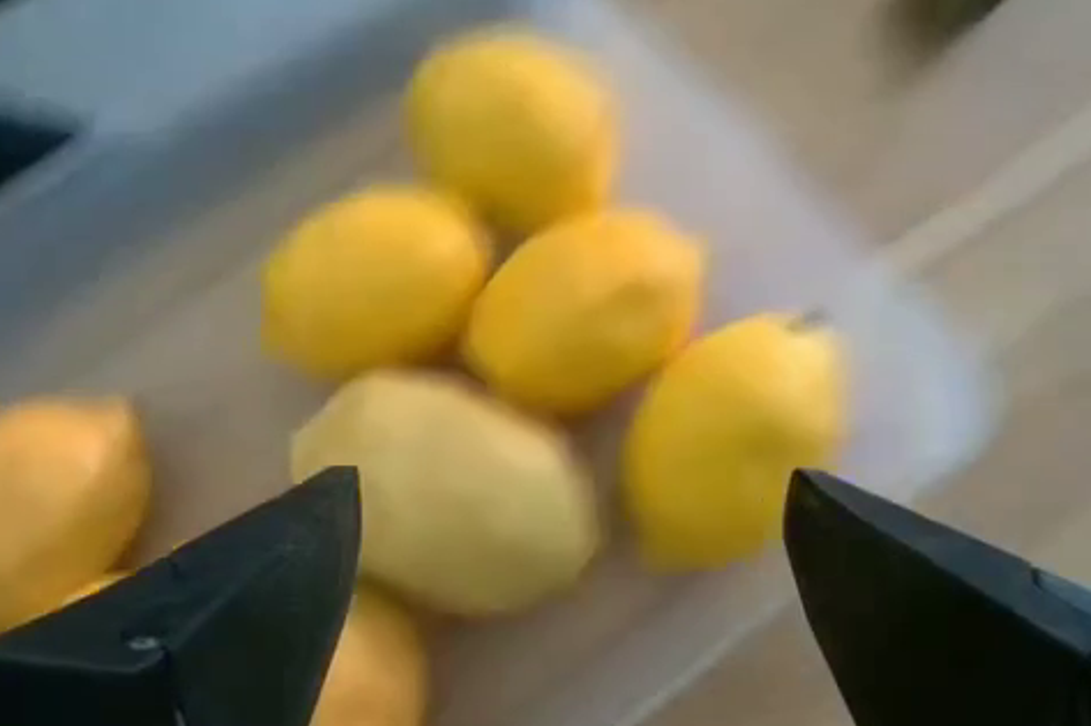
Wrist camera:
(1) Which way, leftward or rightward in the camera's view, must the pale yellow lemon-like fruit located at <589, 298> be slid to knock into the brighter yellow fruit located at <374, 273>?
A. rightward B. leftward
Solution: B
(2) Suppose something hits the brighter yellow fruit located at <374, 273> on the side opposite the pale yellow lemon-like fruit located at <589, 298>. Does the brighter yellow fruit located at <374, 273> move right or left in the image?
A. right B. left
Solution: A
